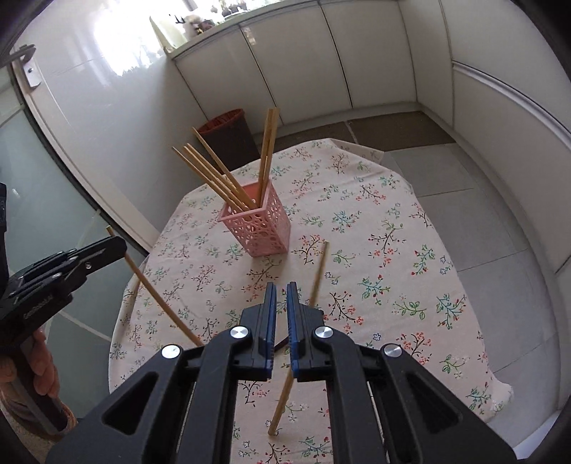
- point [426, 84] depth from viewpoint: 712 mm.
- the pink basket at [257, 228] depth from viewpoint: 319 mm.
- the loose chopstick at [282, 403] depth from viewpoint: 210 mm.
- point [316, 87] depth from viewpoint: 944 mm.
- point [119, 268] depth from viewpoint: 434 mm.
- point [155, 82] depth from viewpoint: 694 mm.
